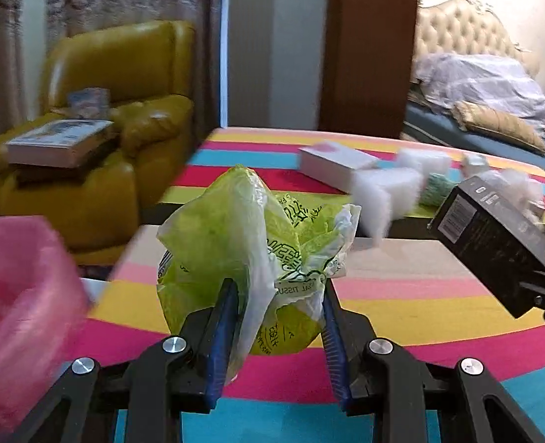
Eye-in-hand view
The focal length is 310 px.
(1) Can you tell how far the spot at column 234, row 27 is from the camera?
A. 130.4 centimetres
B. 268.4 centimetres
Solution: A
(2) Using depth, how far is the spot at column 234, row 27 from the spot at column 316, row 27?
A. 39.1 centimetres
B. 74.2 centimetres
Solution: B
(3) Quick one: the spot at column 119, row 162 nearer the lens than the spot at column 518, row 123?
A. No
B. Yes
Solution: B
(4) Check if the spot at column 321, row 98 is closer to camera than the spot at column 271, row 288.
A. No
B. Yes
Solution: A
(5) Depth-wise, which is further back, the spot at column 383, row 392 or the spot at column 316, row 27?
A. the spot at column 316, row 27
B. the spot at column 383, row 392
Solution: A
